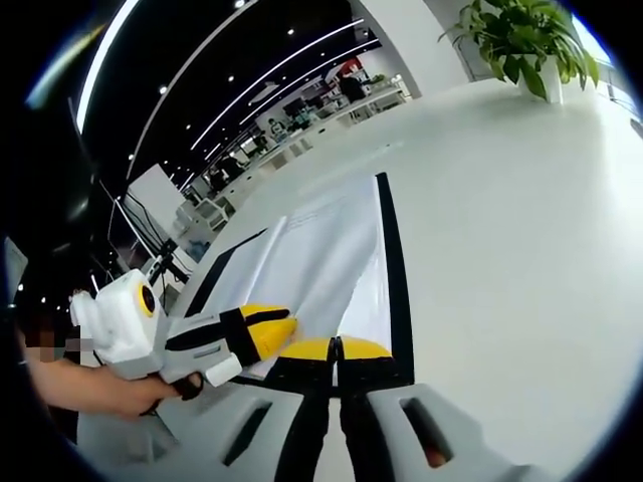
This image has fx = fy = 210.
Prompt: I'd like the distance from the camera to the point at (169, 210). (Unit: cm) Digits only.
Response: 340.4

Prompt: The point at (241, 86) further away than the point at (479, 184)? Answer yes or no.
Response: yes

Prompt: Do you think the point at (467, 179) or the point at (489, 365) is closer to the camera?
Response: point at (489, 365)

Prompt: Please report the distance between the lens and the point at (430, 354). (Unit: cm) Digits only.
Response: 11.4

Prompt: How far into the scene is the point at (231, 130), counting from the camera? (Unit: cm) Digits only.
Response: 484.2

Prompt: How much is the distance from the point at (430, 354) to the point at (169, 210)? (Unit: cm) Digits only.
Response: 477.7

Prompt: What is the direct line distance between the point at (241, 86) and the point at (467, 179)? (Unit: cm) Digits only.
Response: 547.3

